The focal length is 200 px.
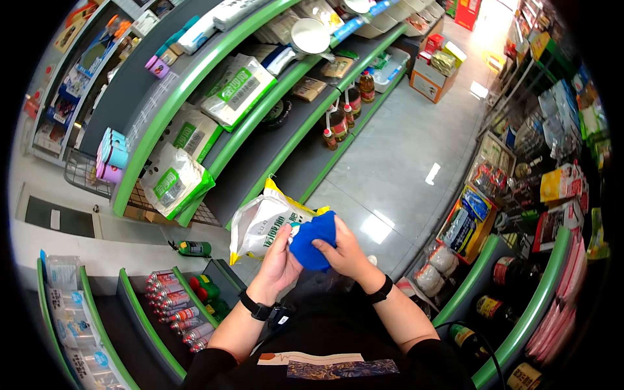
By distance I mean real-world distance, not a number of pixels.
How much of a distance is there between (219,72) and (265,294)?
676mm

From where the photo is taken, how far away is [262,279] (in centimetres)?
33.3

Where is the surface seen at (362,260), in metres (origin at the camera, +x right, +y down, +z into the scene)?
(0.090, 0.116, 0.335)

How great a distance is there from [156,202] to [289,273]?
51.9 cm

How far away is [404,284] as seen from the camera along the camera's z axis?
0.880 metres

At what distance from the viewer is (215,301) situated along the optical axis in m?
1.231

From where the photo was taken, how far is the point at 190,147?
1.826ft

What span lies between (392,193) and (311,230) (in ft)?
3.642

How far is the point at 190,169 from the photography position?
1.700 ft

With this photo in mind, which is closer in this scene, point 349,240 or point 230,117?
point 349,240

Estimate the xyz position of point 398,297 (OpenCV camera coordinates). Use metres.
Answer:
(0.166, 0.196, 0.321)

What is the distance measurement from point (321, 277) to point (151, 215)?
1.331 metres

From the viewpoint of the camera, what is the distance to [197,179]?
0.536 meters

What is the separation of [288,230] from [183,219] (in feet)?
1.497

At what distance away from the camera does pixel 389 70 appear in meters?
1.219

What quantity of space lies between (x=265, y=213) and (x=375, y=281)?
60.5cm

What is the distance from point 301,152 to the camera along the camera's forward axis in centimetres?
124.6

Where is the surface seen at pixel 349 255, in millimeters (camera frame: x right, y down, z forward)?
(65, 105, 331)

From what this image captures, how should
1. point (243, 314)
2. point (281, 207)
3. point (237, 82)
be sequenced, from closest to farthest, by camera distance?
point (243, 314) < point (237, 82) < point (281, 207)

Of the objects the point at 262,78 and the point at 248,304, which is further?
the point at 262,78

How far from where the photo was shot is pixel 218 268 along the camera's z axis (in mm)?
1296

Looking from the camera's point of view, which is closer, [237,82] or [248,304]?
[248,304]

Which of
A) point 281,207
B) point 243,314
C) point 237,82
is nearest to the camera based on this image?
point 243,314
